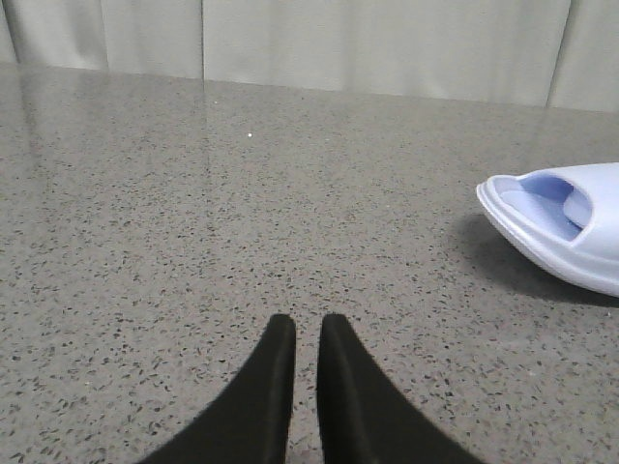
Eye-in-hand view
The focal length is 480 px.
Operator: What's the range from the camera to the spot at pixel column 388, row 328 (centimetres)? Roughly is fine. Say it as you would aloud.
Robot: Twenty-two centimetres.
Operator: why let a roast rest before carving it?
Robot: Resting helps the meat hold on to its juices when you cut it.
Operator: Which is closer to where the photo was taken from, the spot at pixel column 34, row 425 or the slipper at column 561, row 227?
Robot: The spot at pixel column 34, row 425.
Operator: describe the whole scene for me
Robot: A speckled grey-brown surface fills most of the view, with a pale paneled or curtain-like backdrop behind it. A bluish-white item that looks like a slipper is partly cut off at the right. Two dark gripper fingertips show at the bottom.
Operator: How do the spot at pixel column 603, row 61 and the spot at pixel column 110, row 407 compare, which is closer to the camera?
Robot: The spot at pixel column 110, row 407.
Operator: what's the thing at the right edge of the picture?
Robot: looks like a pale bluish-white slipper
Operator: I'd like the distance from the camera to the spot at pixel column 426, row 247. Measure in centimetres. Roughly is fine. Say it as you would aloud.
Robot: Twenty-nine centimetres.
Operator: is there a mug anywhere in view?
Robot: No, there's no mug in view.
